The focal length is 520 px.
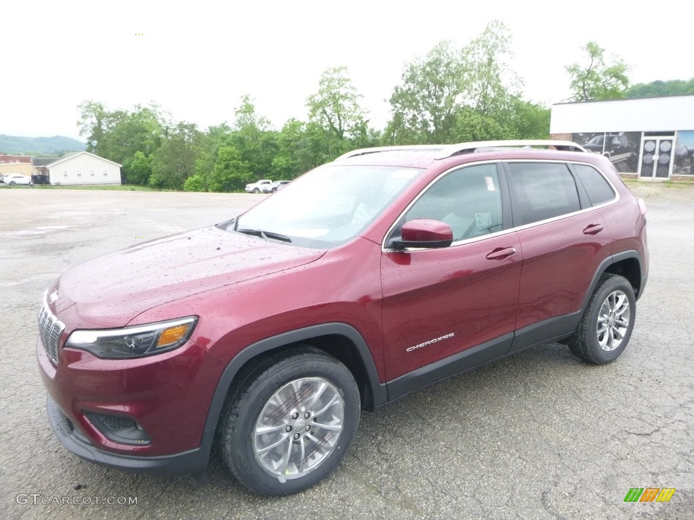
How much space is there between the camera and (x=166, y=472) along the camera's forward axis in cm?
233

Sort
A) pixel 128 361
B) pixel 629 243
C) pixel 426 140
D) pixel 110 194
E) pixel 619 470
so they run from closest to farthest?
pixel 128 361 < pixel 619 470 < pixel 629 243 < pixel 110 194 < pixel 426 140

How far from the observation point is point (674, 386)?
387 cm

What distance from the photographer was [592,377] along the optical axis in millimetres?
4055

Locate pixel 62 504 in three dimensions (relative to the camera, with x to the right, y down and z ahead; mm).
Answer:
(-1430, 1230, 2602)

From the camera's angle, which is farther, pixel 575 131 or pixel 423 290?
pixel 575 131

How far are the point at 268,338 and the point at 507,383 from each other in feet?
7.54

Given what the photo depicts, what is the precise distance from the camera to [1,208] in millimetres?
20234

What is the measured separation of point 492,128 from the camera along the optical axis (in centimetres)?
4922

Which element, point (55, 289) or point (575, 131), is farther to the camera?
point (575, 131)

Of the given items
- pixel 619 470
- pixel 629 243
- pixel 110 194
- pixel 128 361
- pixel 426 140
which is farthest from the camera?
pixel 426 140

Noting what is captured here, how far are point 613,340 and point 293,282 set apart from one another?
3.08 meters

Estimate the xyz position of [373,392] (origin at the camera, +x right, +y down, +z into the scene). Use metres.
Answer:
(0.15, 0.73, 2.86)

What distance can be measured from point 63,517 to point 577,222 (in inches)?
147

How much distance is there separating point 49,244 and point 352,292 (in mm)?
10296

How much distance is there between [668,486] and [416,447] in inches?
52.2

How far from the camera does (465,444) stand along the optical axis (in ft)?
10.2

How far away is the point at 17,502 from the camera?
8.59ft

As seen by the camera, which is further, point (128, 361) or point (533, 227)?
point (533, 227)

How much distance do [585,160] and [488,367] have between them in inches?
74.3

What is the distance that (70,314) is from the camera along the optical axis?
8.01 feet

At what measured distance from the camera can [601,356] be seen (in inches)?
165

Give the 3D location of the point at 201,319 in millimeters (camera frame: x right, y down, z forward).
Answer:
(-640, 264, 2281)
